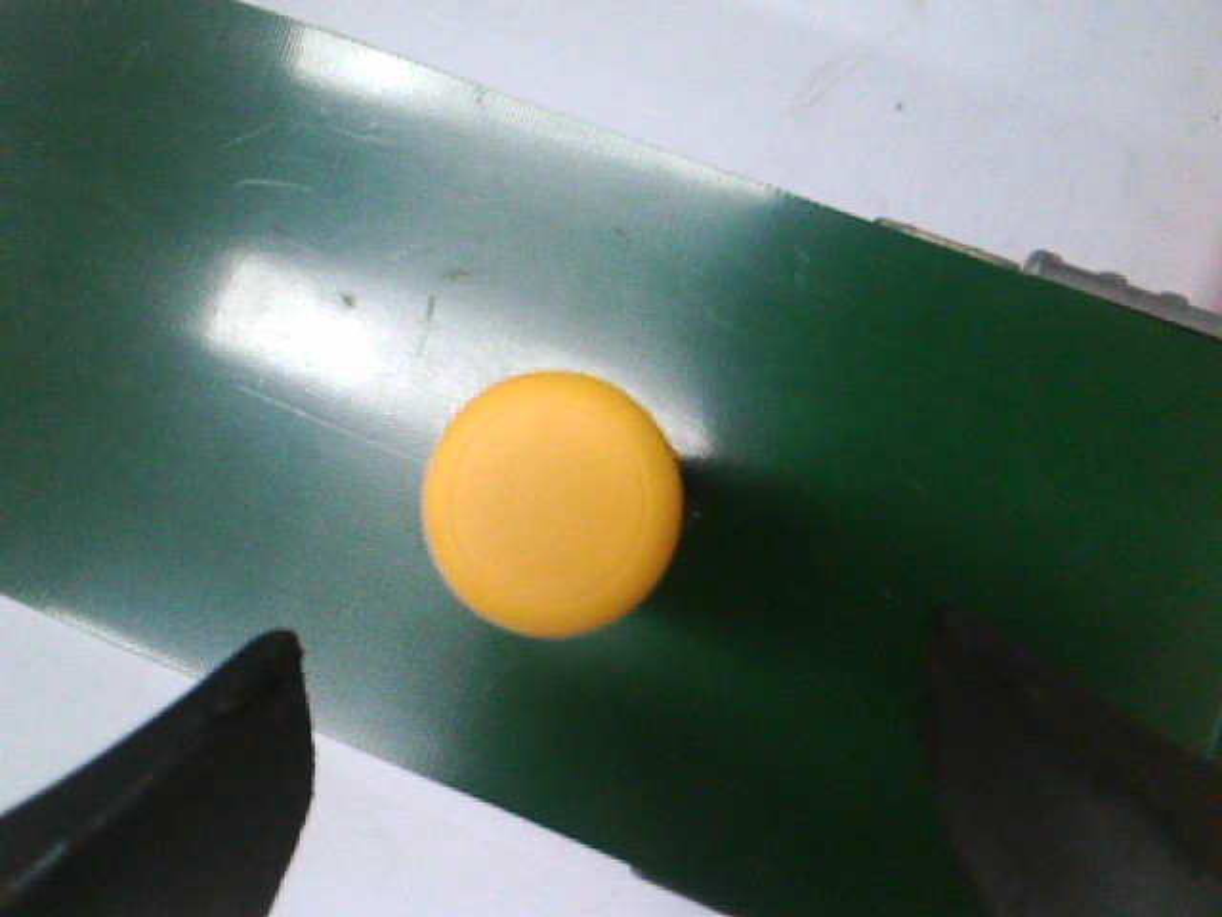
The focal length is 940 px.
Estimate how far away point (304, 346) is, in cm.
21.5
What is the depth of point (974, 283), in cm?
20.5
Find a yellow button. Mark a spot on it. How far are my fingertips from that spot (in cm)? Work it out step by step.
Where the fingertips would meet: pixel (628, 694), depth ≈ 11.7 cm
Yellow button: pixel (554, 486), depth ≈ 12.2 cm
Ahead = object depth - fingertip depth = 12.2 - 11.7 = 0.5 cm
Right of the fingertips ≈ -0.9 cm
Down from the fingertips ≈ -2.5 cm
Total distance = sqrt(ahead^2 + right^2 + down^2) = sqrt(0.5^2 + (-0.9)^2 + (-2.5)^2) = 2.7 cm
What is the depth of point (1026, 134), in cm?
27.7
